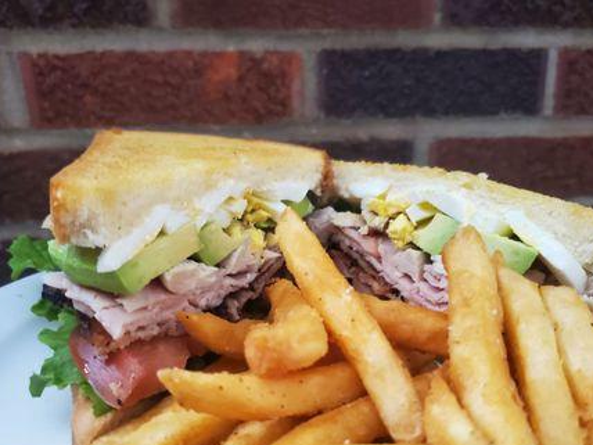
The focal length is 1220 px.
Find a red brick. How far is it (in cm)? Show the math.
Position in the image: (161, 88)
Edges: (28, 90), (297, 85)
Apparent size = sqrt((297 - 28)**2 + (90 - 85)**2) = 269 px
Real size ~ 19.3 cm
Depth = focal length * real size / apparent size = 1220 * 19.3 / 269 = 87.5 cm
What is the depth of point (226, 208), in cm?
75.4
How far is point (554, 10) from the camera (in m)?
0.889
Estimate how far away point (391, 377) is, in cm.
61.1
